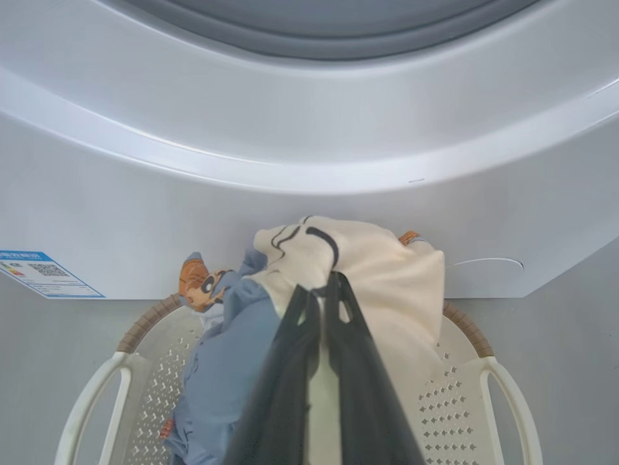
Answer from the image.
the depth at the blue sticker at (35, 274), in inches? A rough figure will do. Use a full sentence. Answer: The distance from the camera to the blue sticker at (35, 274) is 12 in.
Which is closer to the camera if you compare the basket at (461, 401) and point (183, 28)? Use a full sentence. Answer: For the basket at (461, 401) versus point (183, 28), closer to the camera is point (183, 28).
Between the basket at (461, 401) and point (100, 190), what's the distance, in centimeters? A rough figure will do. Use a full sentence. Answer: Measured in 3D, the distance from the basket at (461, 401) to point (100, 190) is 30 cm.
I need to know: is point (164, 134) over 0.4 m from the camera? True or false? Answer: False.
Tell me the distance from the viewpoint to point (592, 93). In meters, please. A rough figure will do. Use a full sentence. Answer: The distance between the lens and point (592, 93) is 0.15 m.
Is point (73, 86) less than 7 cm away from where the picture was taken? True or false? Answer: False.
